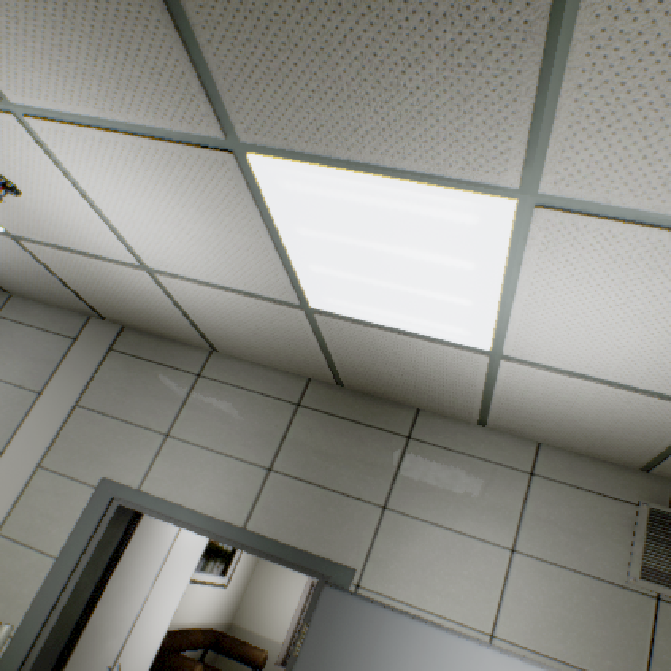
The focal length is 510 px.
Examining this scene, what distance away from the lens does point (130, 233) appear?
2.76 metres

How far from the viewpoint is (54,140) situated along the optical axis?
2299 millimetres

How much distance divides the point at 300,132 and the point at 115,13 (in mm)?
580

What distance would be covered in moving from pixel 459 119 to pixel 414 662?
2.43m

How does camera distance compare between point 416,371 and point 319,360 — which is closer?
point 416,371

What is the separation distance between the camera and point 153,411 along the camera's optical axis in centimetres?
377

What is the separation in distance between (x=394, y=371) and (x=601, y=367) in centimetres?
120

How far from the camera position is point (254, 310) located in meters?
2.99

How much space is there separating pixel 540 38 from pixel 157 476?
3.29 metres

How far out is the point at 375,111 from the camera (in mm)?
1514

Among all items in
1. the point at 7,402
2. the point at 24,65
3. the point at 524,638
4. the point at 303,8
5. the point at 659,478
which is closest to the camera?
the point at 303,8

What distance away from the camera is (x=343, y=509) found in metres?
3.12

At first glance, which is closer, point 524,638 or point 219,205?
point 219,205

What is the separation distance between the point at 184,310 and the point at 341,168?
6.34 feet

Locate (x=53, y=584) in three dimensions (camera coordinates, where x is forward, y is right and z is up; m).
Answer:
(3.23, -1.77, -1.59)

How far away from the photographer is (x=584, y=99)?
1228mm

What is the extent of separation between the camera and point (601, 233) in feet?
5.01

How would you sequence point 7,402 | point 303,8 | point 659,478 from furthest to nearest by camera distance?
point 7,402
point 659,478
point 303,8

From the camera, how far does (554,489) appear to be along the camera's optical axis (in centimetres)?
293

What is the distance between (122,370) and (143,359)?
6.7 inches

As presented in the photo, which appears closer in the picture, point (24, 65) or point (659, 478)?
point (24, 65)

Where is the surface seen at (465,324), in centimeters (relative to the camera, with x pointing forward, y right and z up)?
(225, 59, 4)

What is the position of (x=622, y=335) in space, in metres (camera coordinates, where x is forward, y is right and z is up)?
(1.88, 1.12, 0.00)
